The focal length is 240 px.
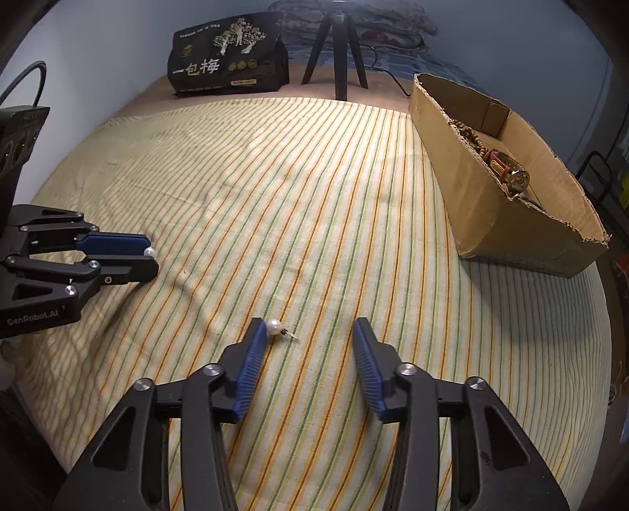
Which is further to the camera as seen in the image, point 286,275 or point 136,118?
point 136,118

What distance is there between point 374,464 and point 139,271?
0.584 ft

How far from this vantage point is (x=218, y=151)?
0.215 metres

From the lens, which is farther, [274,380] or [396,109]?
[396,109]

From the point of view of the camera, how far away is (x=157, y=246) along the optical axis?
0.155 meters

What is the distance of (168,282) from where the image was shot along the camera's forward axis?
0.140 metres

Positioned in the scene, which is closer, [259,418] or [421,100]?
[259,418]

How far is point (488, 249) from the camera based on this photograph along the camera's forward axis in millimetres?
126

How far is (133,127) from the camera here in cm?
28.8

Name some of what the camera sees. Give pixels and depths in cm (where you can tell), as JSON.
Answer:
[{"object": "bracelet", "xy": [507, 169]}, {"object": "black printed bag", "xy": [228, 63], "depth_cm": 28.9}, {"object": "tripod", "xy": [338, 51]}, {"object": "cardboard box", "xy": [472, 189], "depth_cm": 12.1}]

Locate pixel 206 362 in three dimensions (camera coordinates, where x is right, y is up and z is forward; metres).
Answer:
(-0.056, -0.055, 0.115)

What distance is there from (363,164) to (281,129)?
0.104 meters

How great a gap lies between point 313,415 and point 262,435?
28 millimetres

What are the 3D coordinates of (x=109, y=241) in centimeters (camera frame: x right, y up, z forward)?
(-14.1, 1.4, 12.7)

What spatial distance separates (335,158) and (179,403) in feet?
0.687

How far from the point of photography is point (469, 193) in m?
0.125

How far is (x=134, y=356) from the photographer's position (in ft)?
0.370

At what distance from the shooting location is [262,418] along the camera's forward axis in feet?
0.327
